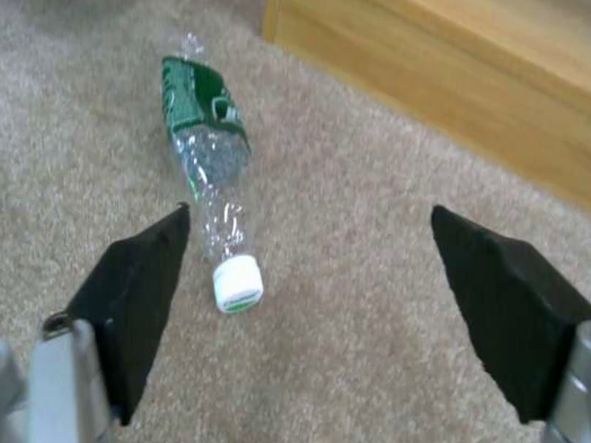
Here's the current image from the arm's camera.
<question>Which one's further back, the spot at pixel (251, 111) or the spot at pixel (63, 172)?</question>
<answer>the spot at pixel (251, 111)</answer>
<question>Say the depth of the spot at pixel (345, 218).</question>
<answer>12.6 inches</answer>
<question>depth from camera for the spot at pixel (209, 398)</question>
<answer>8.9 inches</answer>
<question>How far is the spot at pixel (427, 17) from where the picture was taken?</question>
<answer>14.0 inches</answer>
